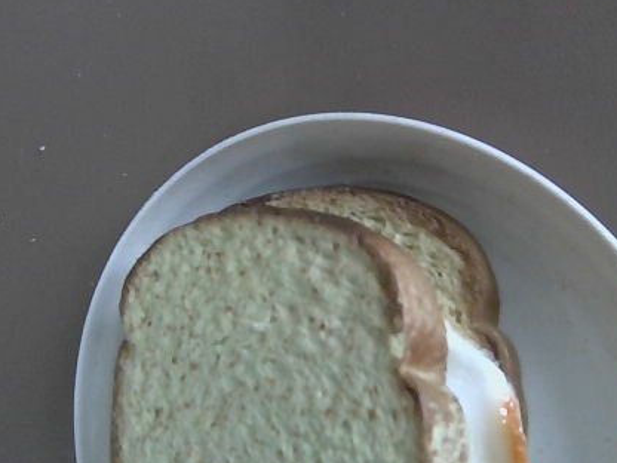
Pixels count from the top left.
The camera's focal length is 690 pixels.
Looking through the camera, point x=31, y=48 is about 28.4 centimeters away.
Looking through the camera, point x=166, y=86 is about 25.1 centimeters away.
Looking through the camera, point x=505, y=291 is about 19.1 centimeters away.
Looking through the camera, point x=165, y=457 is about 17.1 centimeters away.
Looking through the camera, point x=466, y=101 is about 19.8 centimeters away.
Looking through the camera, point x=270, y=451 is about 15.3 centimeters away.
